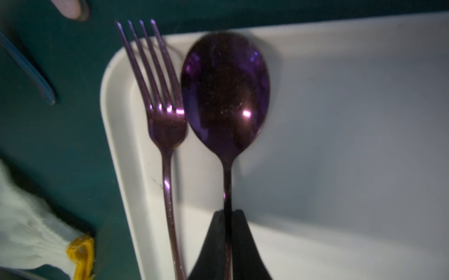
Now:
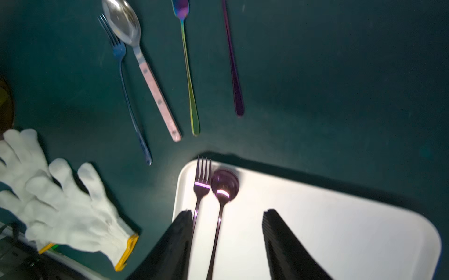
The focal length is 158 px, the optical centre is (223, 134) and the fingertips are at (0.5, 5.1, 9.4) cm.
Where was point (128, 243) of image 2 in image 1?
[69, 254]
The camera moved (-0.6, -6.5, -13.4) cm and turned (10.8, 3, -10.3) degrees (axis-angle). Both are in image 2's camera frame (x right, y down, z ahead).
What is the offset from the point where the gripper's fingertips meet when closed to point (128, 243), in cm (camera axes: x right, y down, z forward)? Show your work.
Same point in image 1: (69, 254)
Lens distortion: small
Corrected for the turn = (69, 254) rotated by (-10.8, -3, 10.3) degrees = (-5, 279)
Disparity in x = -5 - 128 = -133 px
Pixels from centre = -5 - 223 = -228 px
Depth = (focal length * move right - pixels from centre * move ahead) / disparity = (158 * (-0.6) - (-228) * (-13.4)) / (-133) = (-94.8 - 3055.2) / (-133) = -3150 / (-133) = 23.7 cm
Right of the camera ≈ -14.5 cm
Down from the camera ≈ 15.5 cm
From the fingertips = (right, down, depth) - fingertips = (-14.5, 15.5, 23.7) - (0.5, 5.1, 9.4) = (-15.0, 10.4, 14.3) cm
Between the fingers? no
